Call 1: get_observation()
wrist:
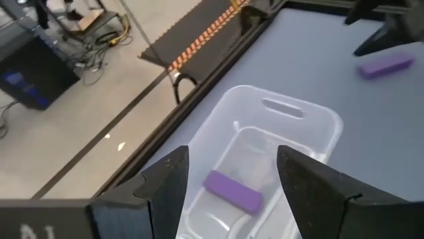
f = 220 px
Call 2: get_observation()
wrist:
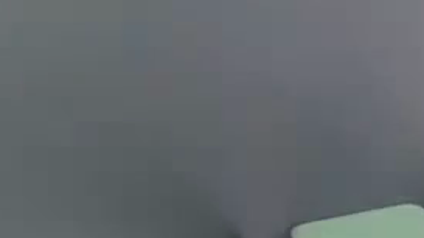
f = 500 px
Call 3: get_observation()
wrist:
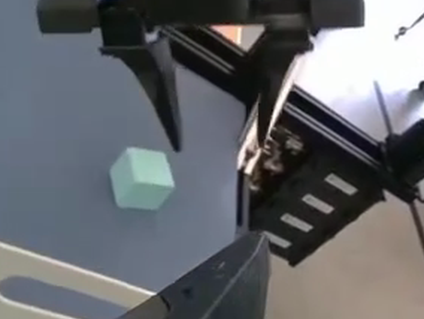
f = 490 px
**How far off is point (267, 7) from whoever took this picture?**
0.28 metres

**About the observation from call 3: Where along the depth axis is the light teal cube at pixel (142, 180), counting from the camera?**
0.34 metres

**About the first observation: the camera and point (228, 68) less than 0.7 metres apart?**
yes

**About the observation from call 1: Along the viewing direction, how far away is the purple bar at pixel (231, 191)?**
0.27 metres

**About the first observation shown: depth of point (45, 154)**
1.69 metres

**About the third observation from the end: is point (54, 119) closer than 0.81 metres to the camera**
no

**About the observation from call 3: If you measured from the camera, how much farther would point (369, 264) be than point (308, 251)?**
1.28 metres

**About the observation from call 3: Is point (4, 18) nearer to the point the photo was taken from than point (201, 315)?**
no

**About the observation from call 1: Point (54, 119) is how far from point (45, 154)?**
0.36 metres

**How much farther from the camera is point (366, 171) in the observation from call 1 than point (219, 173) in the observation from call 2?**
0.16 metres

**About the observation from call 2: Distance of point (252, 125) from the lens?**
0.10 metres

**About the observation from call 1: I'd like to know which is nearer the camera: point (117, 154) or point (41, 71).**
point (117, 154)

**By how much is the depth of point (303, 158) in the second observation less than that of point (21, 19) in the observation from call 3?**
0.32 metres

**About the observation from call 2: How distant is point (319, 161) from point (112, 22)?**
0.05 metres

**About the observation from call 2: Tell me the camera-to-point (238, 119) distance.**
0.10 metres

